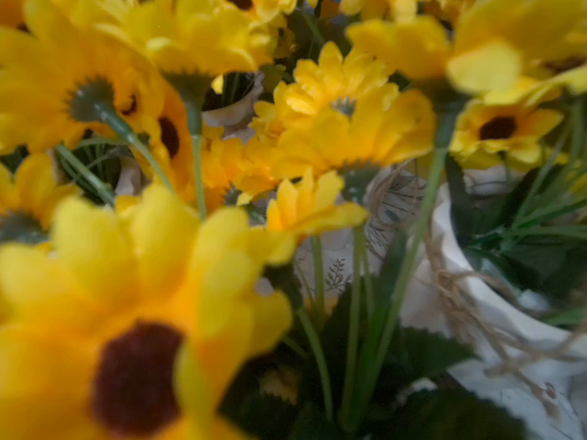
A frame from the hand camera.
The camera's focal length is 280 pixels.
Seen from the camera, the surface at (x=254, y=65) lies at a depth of 90 mm.
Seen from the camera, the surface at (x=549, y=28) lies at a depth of 68 mm.
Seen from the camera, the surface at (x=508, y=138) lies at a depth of 95 mm.
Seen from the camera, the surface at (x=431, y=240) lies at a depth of 137 mm.
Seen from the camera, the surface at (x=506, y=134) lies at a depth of 98 mm.
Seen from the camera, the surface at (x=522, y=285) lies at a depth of 117 mm.
